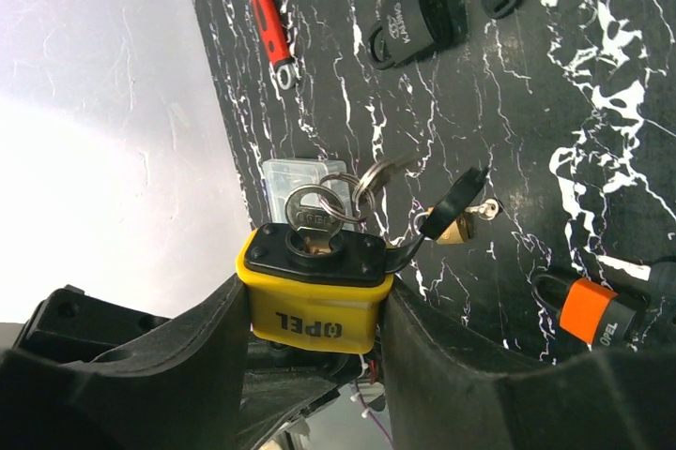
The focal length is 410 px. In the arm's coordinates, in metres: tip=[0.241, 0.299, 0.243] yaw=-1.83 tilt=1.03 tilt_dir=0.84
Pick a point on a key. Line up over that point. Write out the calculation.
Key: pixel (311, 220)
Spot straight below the gripper: (602, 167)
Error right in the picture: about 0.003 m
Error up in the picture: about 0.027 m (measured in the arm's xy plane; from this camera angle, the point appears below the landing spot)
Picture right, in the arm's axes = (cos(yaw), sin(yaw)) = (cos(-1.83), sin(-1.83)) = (-0.256, -0.967)
Picture up, in the arm's axes = (-sin(yaw), cos(yaw)) = (0.967, -0.256)
Move = error right * picture right + error up * picture up = 0.003 * (-0.256, -0.967) + 0.027 * (0.967, -0.256) = (0.025, -0.010) m
New position = tip + move = (0.241, 0.299) + (0.025, -0.010) = (0.266, 0.289) m
Length of the move = sqrt(0.025^2 + (-0.010)^2) = 0.027 m
Lined up before moving (within 0.02 m)? 0.027 >= 0.02, so no
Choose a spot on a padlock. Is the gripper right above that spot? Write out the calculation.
Padlock: pixel (598, 313)
Spot straight below the gripper: (602, 167)
Error right in the picture: about 0.032 m
Error up in the picture: about -0.092 m
Picture right, in the arm's axes = (cos(yaw), sin(yaw)) = (cos(-1.83), sin(-1.83)) = (-0.256, -0.967)
Picture up, in the arm's axes = (-sin(yaw), cos(yaw)) = (0.967, -0.256)
Move = error right * picture right + error up * picture up = 0.032 * (-0.256, -0.967) + (-0.092) * (0.967, -0.256) = (-0.097, -0.007) m
New position = tip + move = (0.241, 0.299) + (-0.097, -0.007) = (0.144, 0.292) m
Length of the move = sqrt((-0.097)^2 + (-0.007)^2) = 0.097 m
Lined up (within 0.02 m)? 0.097 >= 0.02, so no
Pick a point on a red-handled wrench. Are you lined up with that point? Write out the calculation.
Red-handled wrench: pixel (269, 37)
Spot straight below the gripper: (602, 167)
Error right in the picture: about -0.394 m
Error up in the picture: about 0.067 m
Picture right, in the arm's axes = (cos(yaw), sin(yaw)) = (cos(-1.83), sin(-1.83)) = (-0.256, -0.967)
Picture up, in the arm's axes = (-sin(yaw), cos(yaw)) = (0.967, -0.256)
Move = error right * picture right + error up * picture up = -0.394 * (-0.256, -0.967) + 0.067 * (0.967, -0.256) = (0.166, 0.364) m
New position = tip + move = (0.241, 0.299) + (0.166, 0.364) = (0.407, 0.663) m
Length of the move = sqrt(0.166^2 + 0.364^2) = 0.400 m
Lined up (within 0.02 m)? 0.400 >= 0.02, so no
